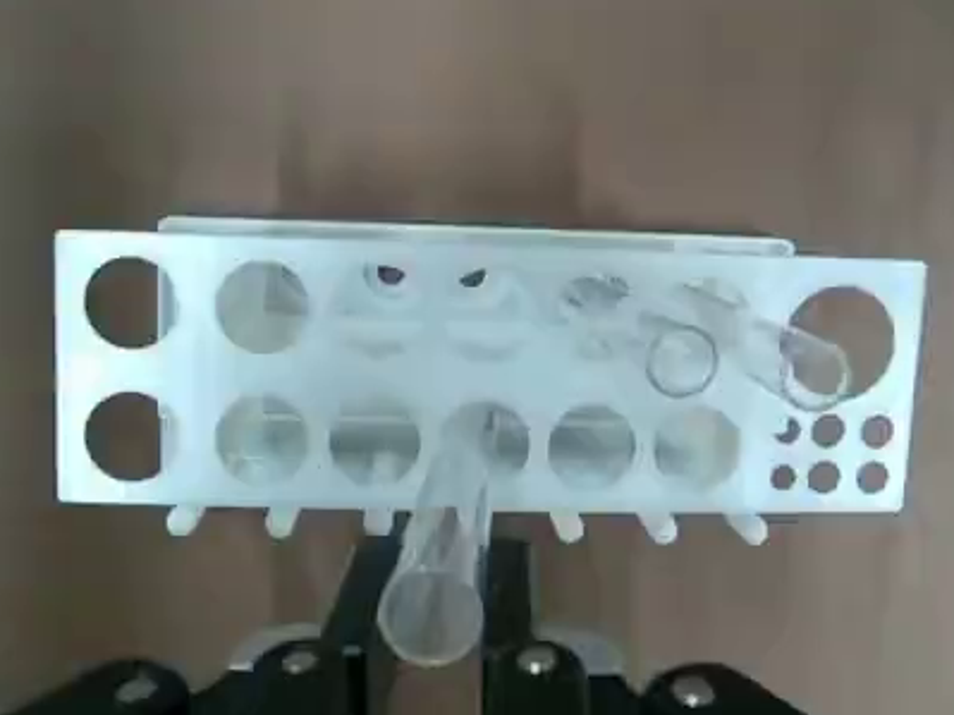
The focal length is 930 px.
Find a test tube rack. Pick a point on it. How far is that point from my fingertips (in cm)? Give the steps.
Where the fingertips would meet: at (447, 591), depth: about 15.6 cm
Test tube rack: at (180, 374), depth: about 22.9 cm
Ahead = object depth - fingertip depth = 22.9 - 15.6 = 7.3 cm
Right of the fingertips: about -7.0 cm
Down from the fingertips: about -3.0 cm
Straight-line distance = sqrt(ahead^2 + right^2 + down^2) = sqrt(7.3^2 + (-7.0)^2 + (-3.0)^2) = 10.5 cm
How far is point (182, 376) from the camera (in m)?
0.23
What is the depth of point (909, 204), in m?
0.34
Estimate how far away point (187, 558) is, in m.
0.33
